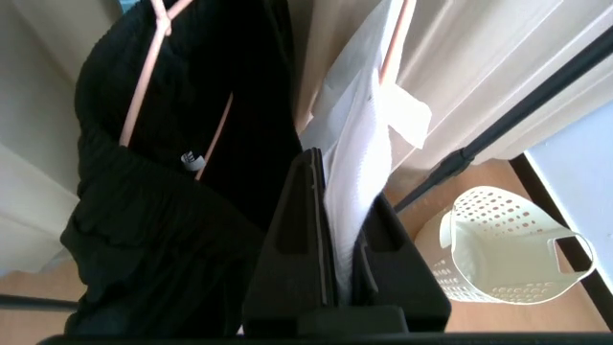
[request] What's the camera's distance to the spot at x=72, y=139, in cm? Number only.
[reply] 50.7
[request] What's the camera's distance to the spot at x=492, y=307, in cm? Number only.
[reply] 118.1
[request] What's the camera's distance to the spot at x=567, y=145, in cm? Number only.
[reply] 112.9
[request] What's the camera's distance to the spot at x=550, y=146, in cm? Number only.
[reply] 119.3
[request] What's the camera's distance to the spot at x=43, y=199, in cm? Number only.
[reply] 59.5
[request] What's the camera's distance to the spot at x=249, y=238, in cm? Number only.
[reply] 22.8
